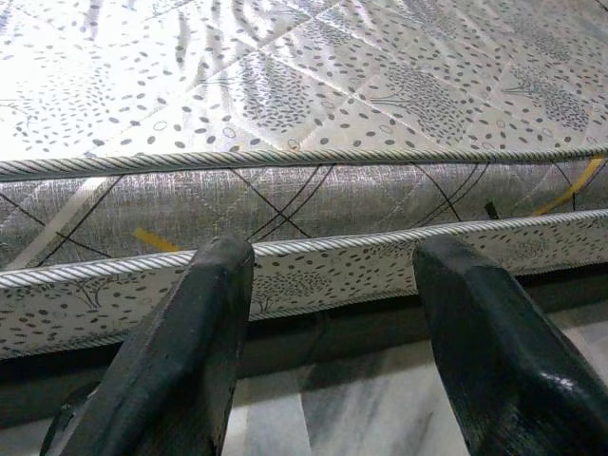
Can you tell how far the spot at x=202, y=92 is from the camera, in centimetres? I'd say 30.5 centimetres.
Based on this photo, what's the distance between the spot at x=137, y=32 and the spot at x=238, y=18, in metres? My estimate is 0.100 metres.
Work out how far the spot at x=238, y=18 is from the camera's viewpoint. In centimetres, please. Looks like 38.2 centimetres.
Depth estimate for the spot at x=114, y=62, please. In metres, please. The depth is 0.309 metres.
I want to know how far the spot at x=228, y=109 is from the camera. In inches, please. 11.7 inches.
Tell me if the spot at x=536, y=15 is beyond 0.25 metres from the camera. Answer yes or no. yes
